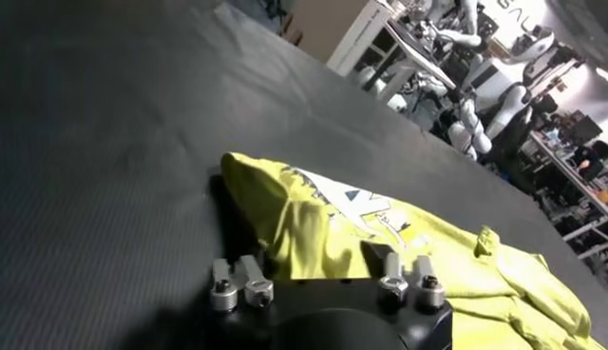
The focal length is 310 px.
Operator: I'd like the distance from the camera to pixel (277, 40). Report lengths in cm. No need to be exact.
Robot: It's roughly 51 cm from the lens.
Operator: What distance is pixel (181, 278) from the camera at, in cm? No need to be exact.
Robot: 18 cm from the camera.
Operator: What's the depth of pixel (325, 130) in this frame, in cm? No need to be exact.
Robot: It's about 41 cm away.
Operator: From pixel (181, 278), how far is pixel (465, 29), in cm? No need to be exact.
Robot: Just about 304 cm.
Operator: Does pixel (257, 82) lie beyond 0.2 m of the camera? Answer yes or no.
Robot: Yes
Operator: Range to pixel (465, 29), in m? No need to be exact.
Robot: The depth is 2.56 m.
